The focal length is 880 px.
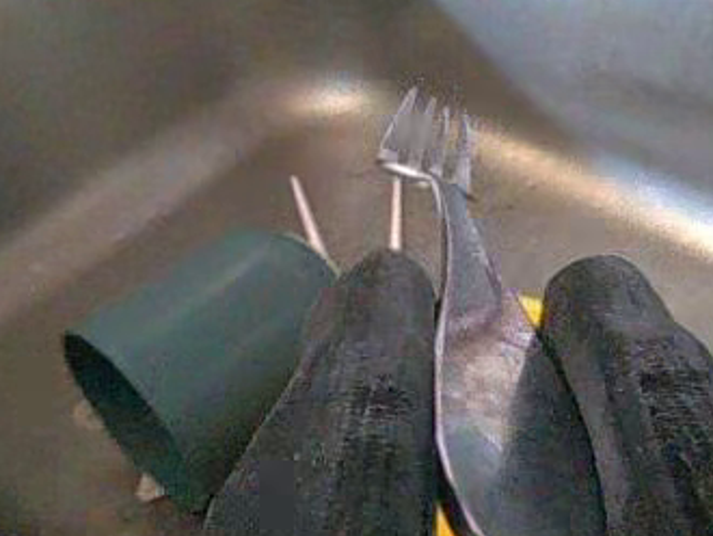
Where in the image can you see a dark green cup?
(195, 355)

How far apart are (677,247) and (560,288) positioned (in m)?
0.312

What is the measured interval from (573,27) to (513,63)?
0.145 ft

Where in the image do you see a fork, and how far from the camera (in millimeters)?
(467, 316), 92 millimeters

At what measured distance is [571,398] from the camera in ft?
0.279

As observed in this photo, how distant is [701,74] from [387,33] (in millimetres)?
178

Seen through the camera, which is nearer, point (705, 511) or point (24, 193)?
point (705, 511)

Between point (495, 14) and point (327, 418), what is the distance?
366 millimetres

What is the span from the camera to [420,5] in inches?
17.15

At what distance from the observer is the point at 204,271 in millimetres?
345

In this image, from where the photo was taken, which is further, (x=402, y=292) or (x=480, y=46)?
(x=480, y=46)

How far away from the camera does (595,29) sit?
0.366 m

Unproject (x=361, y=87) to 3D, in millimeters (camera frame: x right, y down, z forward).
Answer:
(4, -100, 485)

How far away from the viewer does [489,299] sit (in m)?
0.097

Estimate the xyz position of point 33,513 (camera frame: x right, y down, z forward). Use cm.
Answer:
(-12.3, 9.4, 34.7)

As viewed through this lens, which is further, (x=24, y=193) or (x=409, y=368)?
(x=24, y=193)

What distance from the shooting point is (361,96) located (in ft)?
1.595

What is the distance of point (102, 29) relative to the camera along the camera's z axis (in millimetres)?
429

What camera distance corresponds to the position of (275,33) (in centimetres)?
47.8
